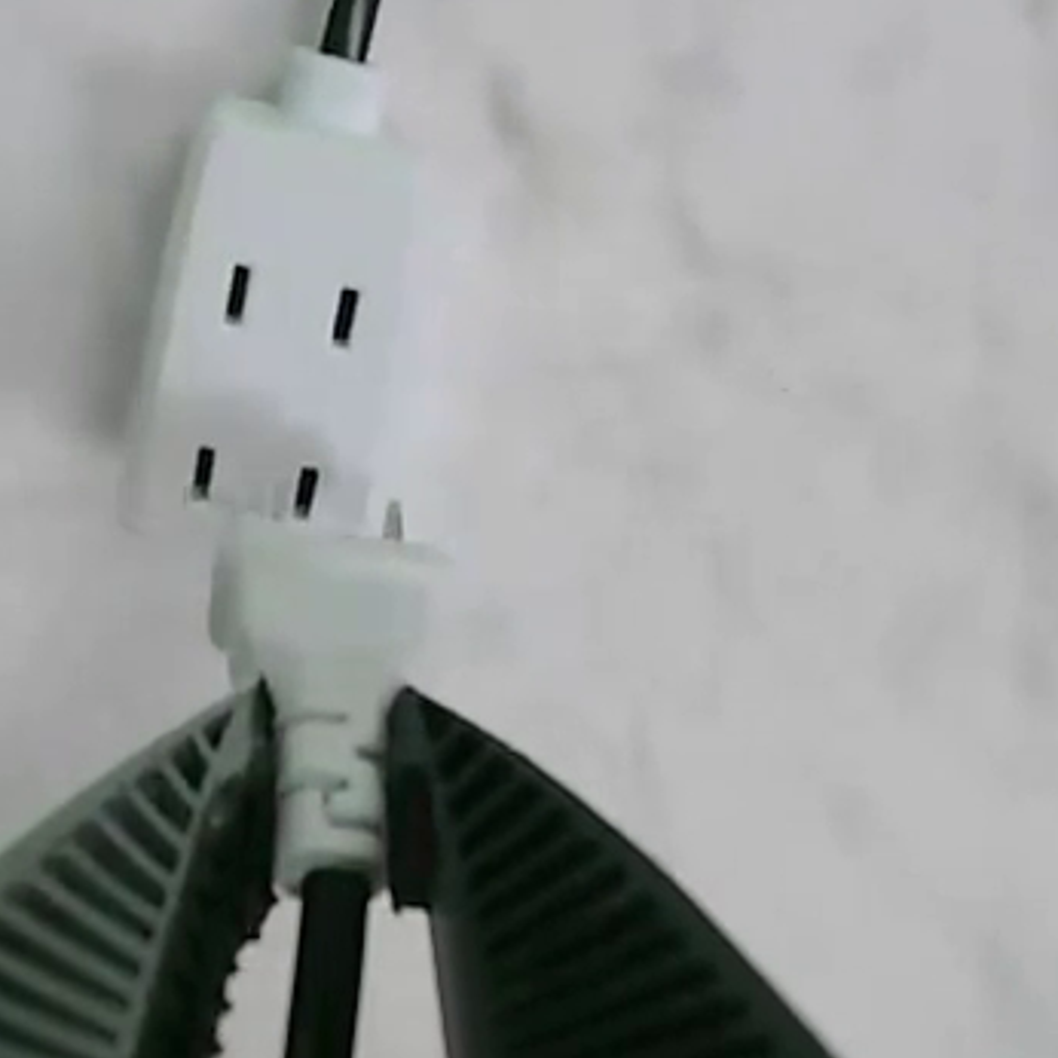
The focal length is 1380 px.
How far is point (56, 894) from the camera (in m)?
0.097
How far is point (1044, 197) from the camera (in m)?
0.162
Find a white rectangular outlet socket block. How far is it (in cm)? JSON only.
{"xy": [276, 325], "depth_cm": 16.9}
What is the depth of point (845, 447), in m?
0.175
